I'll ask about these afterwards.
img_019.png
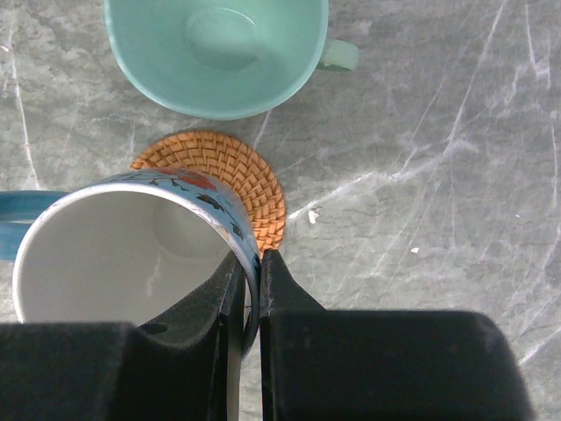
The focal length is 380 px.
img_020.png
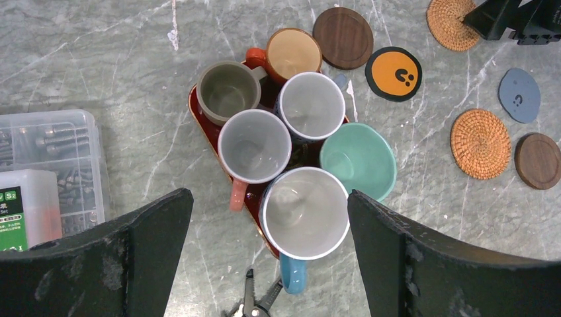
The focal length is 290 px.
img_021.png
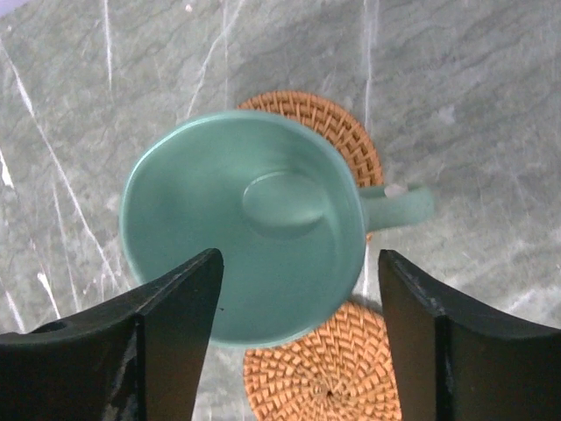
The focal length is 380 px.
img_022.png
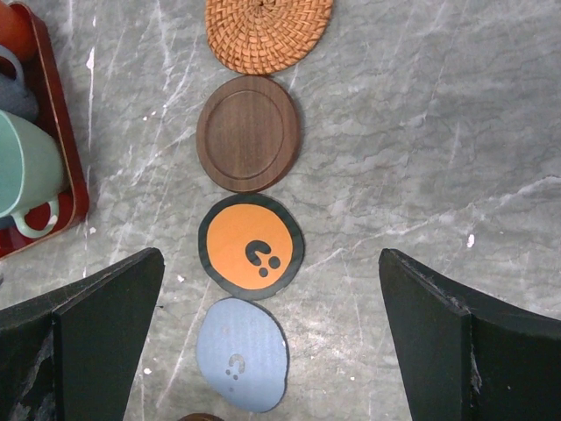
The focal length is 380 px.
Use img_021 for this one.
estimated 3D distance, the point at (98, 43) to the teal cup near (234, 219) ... 13.3 centimeters
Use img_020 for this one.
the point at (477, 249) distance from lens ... 7.6 centimeters
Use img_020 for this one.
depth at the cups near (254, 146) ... 33.8 centimeters
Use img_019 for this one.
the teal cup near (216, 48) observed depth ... 22.5 centimeters
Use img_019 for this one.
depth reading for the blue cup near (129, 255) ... 17.3 centimeters
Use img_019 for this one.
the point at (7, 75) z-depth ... 21.9 centimeters
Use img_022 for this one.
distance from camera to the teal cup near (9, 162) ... 34.2 centimeters
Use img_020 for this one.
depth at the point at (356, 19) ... 40.1 centimeters
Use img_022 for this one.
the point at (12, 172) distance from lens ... 34.3 centimeters
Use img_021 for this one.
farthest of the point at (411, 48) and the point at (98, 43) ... the point at (98, 43)
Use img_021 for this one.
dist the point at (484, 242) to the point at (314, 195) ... 8.3 centimeters
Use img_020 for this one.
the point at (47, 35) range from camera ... 31.8 centimeters
